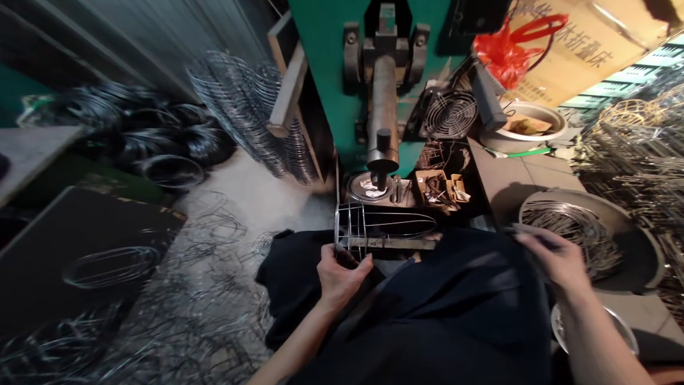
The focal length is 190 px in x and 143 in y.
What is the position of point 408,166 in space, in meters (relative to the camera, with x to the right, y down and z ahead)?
(0.311, -0.161, 0.819)

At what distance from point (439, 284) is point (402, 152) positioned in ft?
1.99

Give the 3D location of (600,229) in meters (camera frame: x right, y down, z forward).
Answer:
(0.880, 0.169, 0.479)

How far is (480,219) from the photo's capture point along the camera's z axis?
2.166 ft

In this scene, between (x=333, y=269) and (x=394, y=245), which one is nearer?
(x=333, y=269)

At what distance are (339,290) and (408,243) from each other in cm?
59.4

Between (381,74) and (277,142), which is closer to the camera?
(381,74)

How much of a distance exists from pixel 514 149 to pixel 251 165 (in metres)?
1.46

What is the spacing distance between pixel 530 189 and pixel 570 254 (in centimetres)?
57.4

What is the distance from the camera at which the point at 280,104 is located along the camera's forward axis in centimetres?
37.0

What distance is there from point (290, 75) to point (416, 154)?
0.53 metres

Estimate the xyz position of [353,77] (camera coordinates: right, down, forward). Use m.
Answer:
(0.026, -0.318, 0.395)

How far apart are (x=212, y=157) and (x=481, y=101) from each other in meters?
1.40

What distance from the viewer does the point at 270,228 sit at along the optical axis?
1.09 m

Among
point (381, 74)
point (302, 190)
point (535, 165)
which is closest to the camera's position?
point (381, 74)

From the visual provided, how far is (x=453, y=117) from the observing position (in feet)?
1.46

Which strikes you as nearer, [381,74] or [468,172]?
[381,74]

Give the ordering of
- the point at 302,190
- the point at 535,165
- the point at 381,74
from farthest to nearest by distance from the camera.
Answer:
1. the point at 302,190
2. the point at 535,165
3. the point at 381,74

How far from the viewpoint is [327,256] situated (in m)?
0.33

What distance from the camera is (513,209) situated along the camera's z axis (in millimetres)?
582

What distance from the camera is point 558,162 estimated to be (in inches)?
25.60

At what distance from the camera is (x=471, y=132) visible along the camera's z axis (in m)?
0.75

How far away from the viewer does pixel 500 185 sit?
2.073 feet
